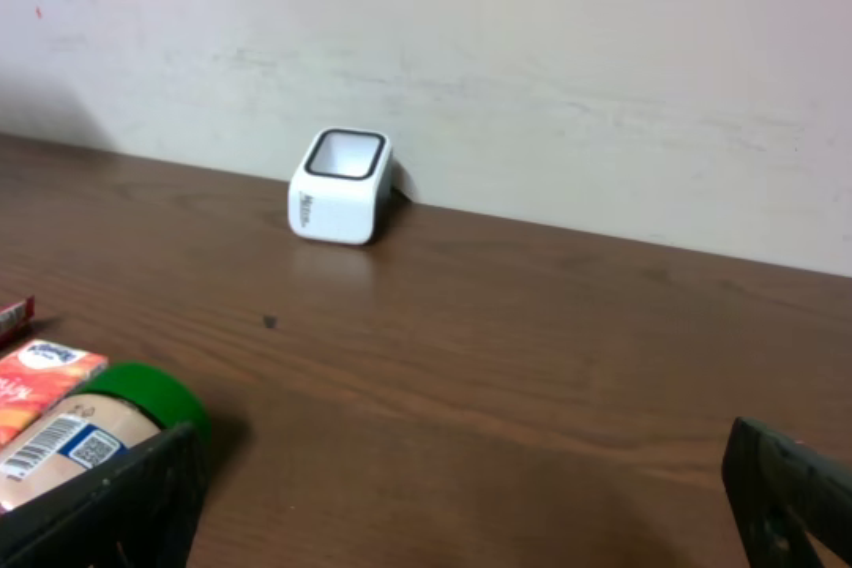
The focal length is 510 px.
Q: Suppose the barcode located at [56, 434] gets bumped rightward in the photo. Does that move it toward the centre?
A: Yes.
Q: Would packing the barcode away shrink the tally of items right of the gripper in the camera's view?
A: No.
